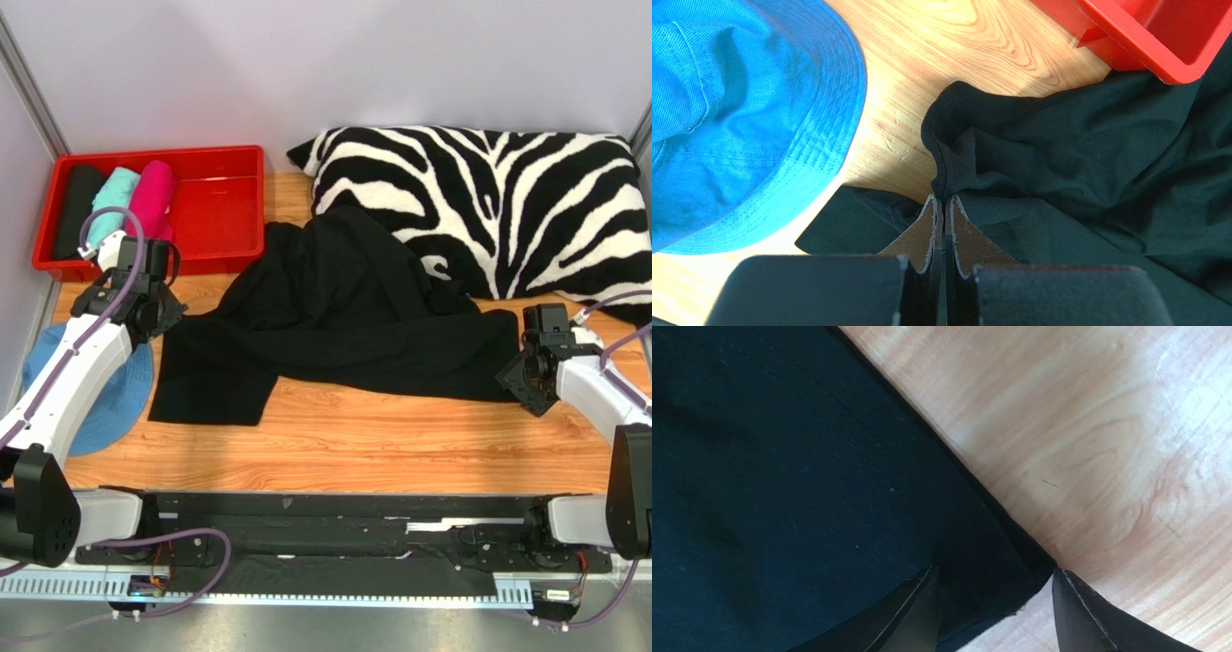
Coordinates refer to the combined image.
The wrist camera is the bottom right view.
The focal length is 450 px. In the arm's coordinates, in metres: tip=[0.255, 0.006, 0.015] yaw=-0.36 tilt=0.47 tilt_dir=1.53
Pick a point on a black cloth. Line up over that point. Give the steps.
Black cloth: at (721, 468)
Where the gripper would land: (1000, 574)
Offset right in the image ~ -0.093 m
Offset up in the image ~ 0.035 m
Image right, in the arm's axes = (cos(yaw), sin(yaw)) = (cos(-0.36), sin(-0.36)) = (0.936, -0.352)
Image up, in the arm's axes = (-sin(yaw), cos(yaw)) = (0.352, 0.936)
Move = offset right * image right + offset up * image up = -0.093 * (0.936, -0.352) + 0.035 * (0.352, 0.936) = (-0.075, 0.065) m
Target = tip + move = (0.255, 0.006) + (-0.075, 0.065) = (0.180, 0.071) m
Length of the move = sqrt((-0.075)**2 + 0.065**2) = 0.099 m
Lined up already (within 0.02 m)? 0.099 >= 0.02, so no
